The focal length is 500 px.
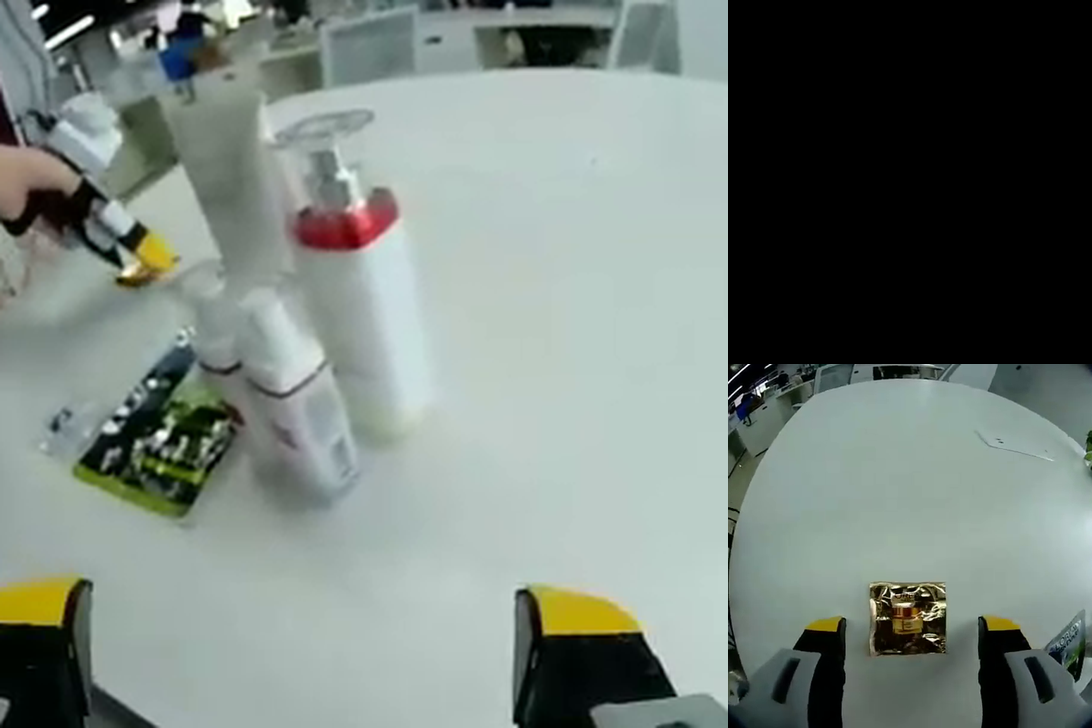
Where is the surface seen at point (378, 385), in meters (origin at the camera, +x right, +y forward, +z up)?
(0.007, 0.240, -0.010)

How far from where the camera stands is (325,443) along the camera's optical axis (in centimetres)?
22.0

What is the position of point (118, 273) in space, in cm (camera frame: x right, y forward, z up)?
(-28.4, 52.7, 10.6)

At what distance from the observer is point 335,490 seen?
9.53 inches

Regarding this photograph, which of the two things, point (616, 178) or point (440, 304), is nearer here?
point (440, 304)

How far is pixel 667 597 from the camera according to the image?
0.564ft

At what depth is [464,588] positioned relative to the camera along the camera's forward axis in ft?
0.658

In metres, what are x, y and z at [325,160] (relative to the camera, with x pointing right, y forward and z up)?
(-0.013, 0.184, 0.079)

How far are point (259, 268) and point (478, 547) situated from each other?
6.35 inches

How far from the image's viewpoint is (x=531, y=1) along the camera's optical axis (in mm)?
2394

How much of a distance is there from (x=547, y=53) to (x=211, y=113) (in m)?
3.316

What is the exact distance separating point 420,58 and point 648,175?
1.689m

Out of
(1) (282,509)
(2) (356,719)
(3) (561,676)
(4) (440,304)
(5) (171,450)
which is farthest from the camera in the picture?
(4) (440,304)

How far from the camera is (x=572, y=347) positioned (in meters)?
0.296

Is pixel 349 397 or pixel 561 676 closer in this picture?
pixel 561 676

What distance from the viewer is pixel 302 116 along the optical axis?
926mm

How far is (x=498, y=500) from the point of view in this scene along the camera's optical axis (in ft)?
0.757

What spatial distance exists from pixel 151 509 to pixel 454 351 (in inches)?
8.12

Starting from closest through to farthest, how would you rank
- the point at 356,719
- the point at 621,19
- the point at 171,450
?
1. the point at 356,719
2. the point at 171,450
3. the point at 621,19

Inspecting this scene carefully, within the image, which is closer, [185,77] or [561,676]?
[561,676]

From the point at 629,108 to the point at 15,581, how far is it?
91.8 centimetres

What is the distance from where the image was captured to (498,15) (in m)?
2.184

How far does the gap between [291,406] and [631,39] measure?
1928 millimetres
